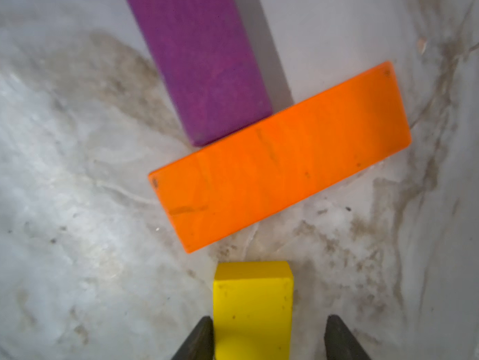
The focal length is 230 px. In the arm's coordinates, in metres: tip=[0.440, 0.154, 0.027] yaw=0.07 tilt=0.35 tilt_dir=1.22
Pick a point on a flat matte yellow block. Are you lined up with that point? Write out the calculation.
Flat matte yellow block: at (252, 313)
Where the gripper would land: (272, 328)
Gap right in the picture ≈ -0.009 m
Gap up in the picture ≈ 0.013 m
Picture right, in the arm's axes = (cos(yaw), sin(yaw)) = (cos(0.07), sin(0.07)) = (0.998, 0.070)
Picture up, in the arm's axes = (-sin(yaw), cos(yaw)) = (-0.070, 0.998)
Move = gap right × picture right + gap up × picture up = -0.009 × (0.998, 0.070) + 0.013 × (-0.070, 0.998) = (-0.010, 0.012) m
Goal = tip + move = (0.440, 0.154) + (-0.010, 0.012) = (0.430, 0.166) m
Distance to move = √((-0.010)² + 0.012²) = 0.016 m
Lined up (within 0.02 m)? 0.016 < 0.02, so yes
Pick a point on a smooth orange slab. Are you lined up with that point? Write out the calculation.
Smooth orange slab: at (279, 156)
Where the gripper would land: (272, 328)
Gap right in the picture ≈ 0.001 m
Gap up in the picture ≈ 0.065 m
Picture right, in the arm's axes = (cos(yaw), sin(yaw)) = (cos(0.07), sin(0.07)) = (0.998, 0.070)
Picture up, in the arm's axes = (-sin(yaw), cos(yaw)) = (-0.070, 0.998)
Move = gap right × picture right + gap up × picture up = 0.001 × (0.998, 0.070) + 0.065 × (-0.070, 0.998) = (-0.004, 0.065) m
Goal = tip + move = (0.440, 0.154) + (-0.004, 0.065) = (0.436, 0.219) m
Distance to move = √((-0.004)² + 0.065²) = 0.065 m
Lined up (within 0.02 m)? 0.065 ≥ 0.02, so no
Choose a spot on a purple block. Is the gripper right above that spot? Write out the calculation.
Purple block: at (203, 63)
Where the gripper would land: (272, 328)
Gap right in the picture ≈ -0.024 m
Gap up in the picture ≈ 0.091 m
Picture right, in the arm's axes = (cos(yaw), sin(yaw)) = (cos(0.07), sin(0.07)) = (0.998, 0.070)
Picture up, in the arm's axes = (-sin(yaw), cos(yaw)) = (-0.070, 0.998)
Move = gap right × picture right + gap up × picture up = -0.024 × (0.998, 0.070) + 0.091 × (-0.070, 0.998) = (-0.030, 0.089) m
Goal = tip + move = (0.440, 0.154) + (-0.030, 0.089) = (0.410, 0.243) m
Distance to move = √((-0.030)² + 0.089²) = 0.094 m
Lined up (within 0.02 m)? 0.094 ≥ 0.02, so no
